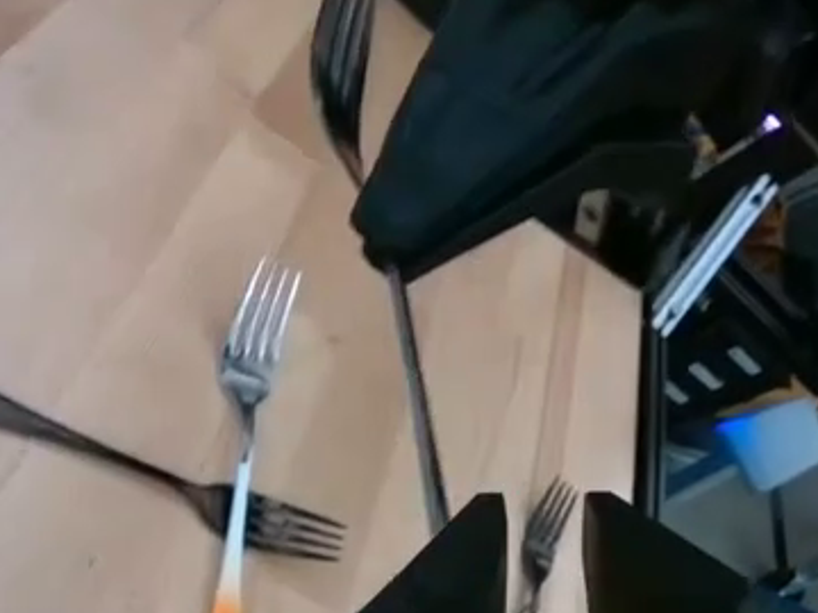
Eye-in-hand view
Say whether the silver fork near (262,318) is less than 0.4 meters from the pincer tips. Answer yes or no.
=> Yes
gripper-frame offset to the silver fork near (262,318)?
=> Left 0.111 meters, then down 0.030 meters, then forward 0.245 meters
